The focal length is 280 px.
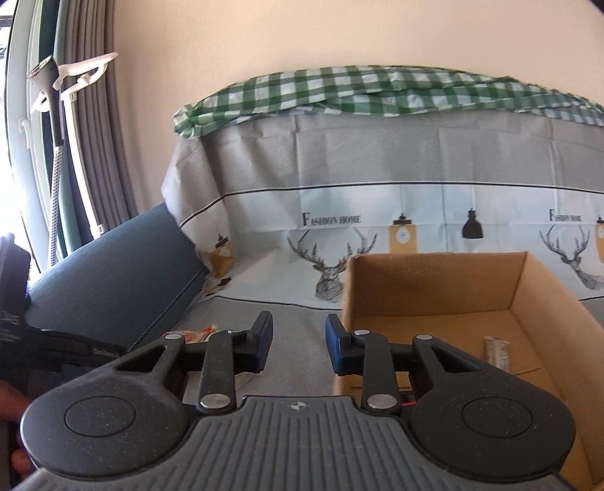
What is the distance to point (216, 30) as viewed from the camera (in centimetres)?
64.9

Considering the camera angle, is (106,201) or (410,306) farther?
(106,201)

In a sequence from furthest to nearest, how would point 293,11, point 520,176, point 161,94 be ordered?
point 161,94, point 293,11, point 520,176

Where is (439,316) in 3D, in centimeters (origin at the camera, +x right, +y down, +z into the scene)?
(21.5, 9.7, 38.4)

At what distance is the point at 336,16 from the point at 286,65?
21.5 centimetres

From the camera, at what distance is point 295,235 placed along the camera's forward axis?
0.620 m

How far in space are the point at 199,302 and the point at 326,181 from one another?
37.1 cm

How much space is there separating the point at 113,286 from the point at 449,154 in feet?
2.258

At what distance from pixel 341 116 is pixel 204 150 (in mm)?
320

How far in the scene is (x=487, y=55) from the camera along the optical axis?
507 mm

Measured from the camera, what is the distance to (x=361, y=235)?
61.1cm

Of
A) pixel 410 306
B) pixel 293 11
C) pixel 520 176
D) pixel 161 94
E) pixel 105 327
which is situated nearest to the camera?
pixel 105 327

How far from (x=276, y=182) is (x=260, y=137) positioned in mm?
115

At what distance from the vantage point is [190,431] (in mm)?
46

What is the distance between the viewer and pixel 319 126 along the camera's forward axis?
1.891 ft

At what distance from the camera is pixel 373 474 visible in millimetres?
36

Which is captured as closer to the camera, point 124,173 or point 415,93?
point 415,93

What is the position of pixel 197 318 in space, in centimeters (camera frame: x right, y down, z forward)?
(-18.2, 11.9, 47.6)

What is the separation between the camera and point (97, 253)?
37.2cm

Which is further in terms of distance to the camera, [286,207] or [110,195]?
[110,195]

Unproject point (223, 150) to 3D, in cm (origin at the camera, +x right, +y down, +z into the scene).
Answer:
(-17.5, -23.8, 61.0)

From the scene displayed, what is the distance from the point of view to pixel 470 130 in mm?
512

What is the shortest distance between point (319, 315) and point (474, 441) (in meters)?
0.434
